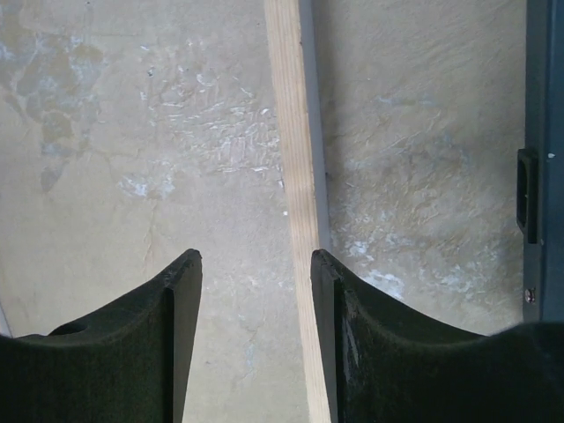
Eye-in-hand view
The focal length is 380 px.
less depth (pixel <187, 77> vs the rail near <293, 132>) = the rail near <293, 132>
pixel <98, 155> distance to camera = 0.24 m
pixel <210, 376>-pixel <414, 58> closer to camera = pixel <414, 58>
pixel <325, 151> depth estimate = 0.19 m
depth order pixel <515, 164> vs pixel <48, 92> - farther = pixel <48, 92>
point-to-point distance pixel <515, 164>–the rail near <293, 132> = 0.09 m
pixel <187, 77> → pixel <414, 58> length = 0.11 m
